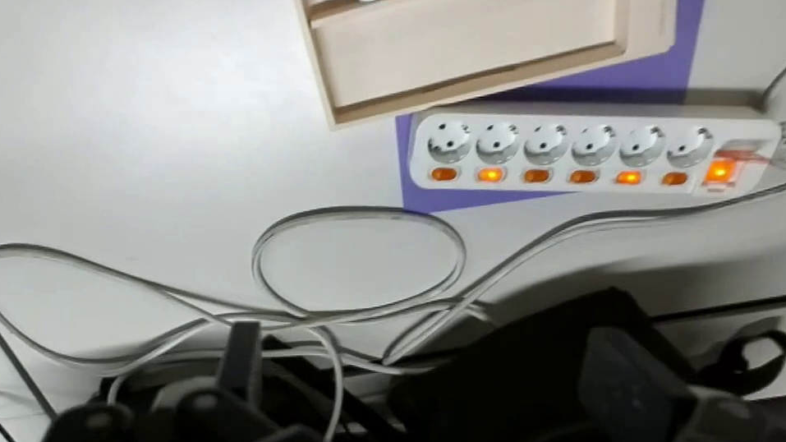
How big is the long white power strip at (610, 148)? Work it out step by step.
Real size ≈ 32.0 cm
Endpoints: (412, 143), (773, 153)
Size in the image = √((773 − 412)² + (153 − 143)²) = 361 px
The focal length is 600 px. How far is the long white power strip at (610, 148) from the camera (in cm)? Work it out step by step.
Distance from the camera = focal length × real size ÷ size in the image = 600 × 32.0 ÷ 361 = 53.2 cm
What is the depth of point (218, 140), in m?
0.563
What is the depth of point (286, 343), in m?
0.704
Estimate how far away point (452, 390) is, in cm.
67.4
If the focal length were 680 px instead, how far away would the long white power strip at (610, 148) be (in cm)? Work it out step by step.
Distance from the camera = focal length × real size ÷ size in the image = 680 × 32.0 ÷ 361 = 60.3 cm
